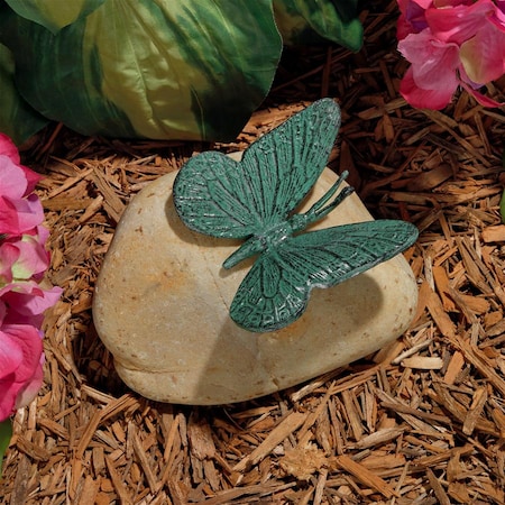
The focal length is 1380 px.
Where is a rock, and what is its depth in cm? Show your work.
Position in the image: (196, 300)
Edge pixels: (93, 302), (410, 320)
Span in pixels = √((410 − 93)² + (320 − 302)²) = 318 px
True span ≈ 17.2 cm
Distance from the camera = focal length × true span ÷ span in pixels = 1380 × 17.2 ÷ 318 = 74.6 cm
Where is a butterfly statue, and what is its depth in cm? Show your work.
Position in the image: (274, 220)
Edge pixels: (220, 153), (328, 285)
Span in pixels = √((328 − 220)² + (285 − 153)²) = 171 px
True span ≈ 9.0 cm
Distance from the camera = focal length × true span ÷ span in pixels = 1380 × 9.0 ÷ 171 = 72.6 cm
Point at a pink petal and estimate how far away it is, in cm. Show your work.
Position in the image: (431, 61)
Edge pixels: (409, 35), (455, 89)
Span in pixels = √((455 − 409)² + (89 − 35)²) = 71 px
True span ≈ 3.6 cm
Distance from the camera = focal length × true span ÷ span in pixels = 1380 × 3.6 ÷ 71 = 70.0 cm
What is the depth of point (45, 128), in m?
0.88
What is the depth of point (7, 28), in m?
0.83
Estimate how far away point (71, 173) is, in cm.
86.3
